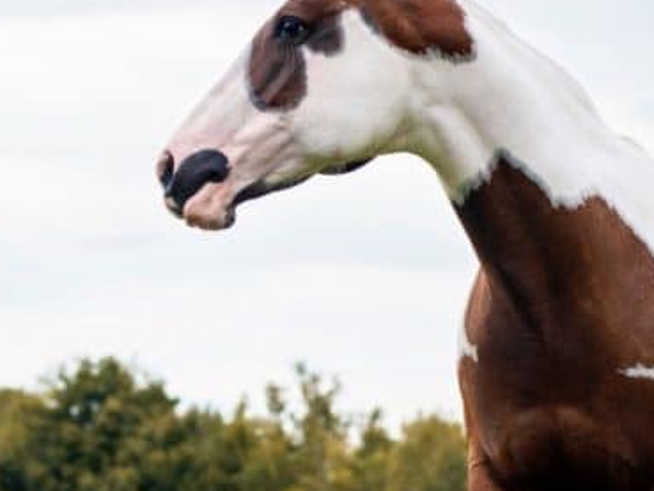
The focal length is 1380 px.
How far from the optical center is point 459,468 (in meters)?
50.7

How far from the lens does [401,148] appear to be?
466 centimetres

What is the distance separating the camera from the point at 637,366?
464 cm

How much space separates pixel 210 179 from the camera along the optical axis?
4.32 m

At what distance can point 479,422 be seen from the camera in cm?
490

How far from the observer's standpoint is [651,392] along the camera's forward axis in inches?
183

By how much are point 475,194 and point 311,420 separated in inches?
2351

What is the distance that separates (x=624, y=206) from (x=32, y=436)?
5258cm

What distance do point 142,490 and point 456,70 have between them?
168 feet

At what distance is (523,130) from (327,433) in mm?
59421

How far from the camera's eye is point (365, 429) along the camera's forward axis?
64226 millimetres

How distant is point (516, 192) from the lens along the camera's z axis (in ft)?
15.5

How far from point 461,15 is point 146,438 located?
170ft

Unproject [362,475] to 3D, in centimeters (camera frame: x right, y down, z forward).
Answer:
(147, 960, 5751)

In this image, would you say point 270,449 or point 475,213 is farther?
point 270,449

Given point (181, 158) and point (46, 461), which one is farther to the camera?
point (46, 461)

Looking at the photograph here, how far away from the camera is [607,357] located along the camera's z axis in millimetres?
4639

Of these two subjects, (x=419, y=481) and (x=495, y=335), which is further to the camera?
(x=419, y=481)

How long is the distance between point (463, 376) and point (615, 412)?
688 millimetres

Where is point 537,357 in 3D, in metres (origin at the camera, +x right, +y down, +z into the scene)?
(0.71, 0.38, 4.69)

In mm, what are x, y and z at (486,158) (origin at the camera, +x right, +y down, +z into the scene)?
(542, -296, 4728)
